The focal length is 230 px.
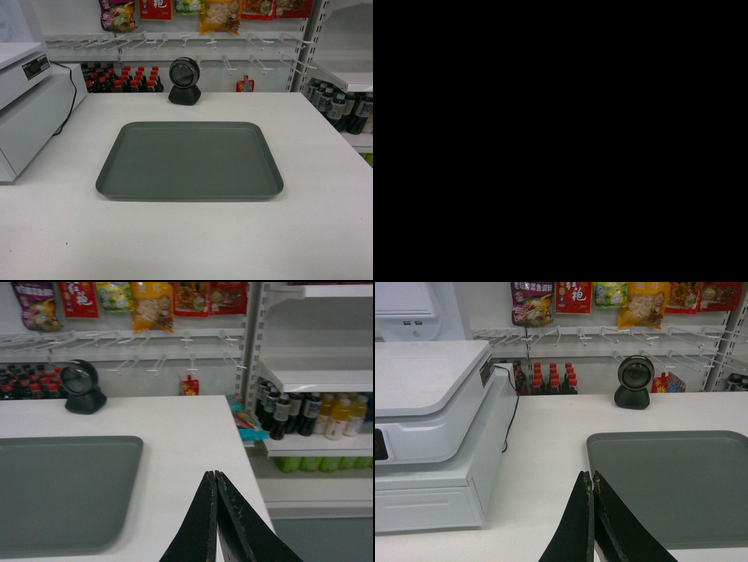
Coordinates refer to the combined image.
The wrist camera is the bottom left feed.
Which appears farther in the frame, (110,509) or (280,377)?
(280,377)

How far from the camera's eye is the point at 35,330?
1.001 metres

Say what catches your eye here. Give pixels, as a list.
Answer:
- silver tray (59, 491)
- shelf (318, 378)

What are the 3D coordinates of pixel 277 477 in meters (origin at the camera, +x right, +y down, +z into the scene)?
(0.450, 0.264, 1.235)

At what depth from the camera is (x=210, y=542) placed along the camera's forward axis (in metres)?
0.066

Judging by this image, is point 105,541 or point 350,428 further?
point 350,428

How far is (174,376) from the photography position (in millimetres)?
1159

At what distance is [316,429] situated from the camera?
1070 millimetres

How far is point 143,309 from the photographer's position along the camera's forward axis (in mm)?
951

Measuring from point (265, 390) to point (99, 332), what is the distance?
78.1 centimetres

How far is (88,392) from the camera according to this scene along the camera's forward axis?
2.068 feet

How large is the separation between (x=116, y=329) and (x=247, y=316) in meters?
0.580

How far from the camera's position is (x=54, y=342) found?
1.036m

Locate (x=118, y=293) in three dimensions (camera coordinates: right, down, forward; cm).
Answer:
(-28.2, -51.9, 91.4)

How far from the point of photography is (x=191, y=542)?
64 mm

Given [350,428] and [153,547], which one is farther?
[350,428]

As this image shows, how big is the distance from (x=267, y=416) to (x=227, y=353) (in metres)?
0.348

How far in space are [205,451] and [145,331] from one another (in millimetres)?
733
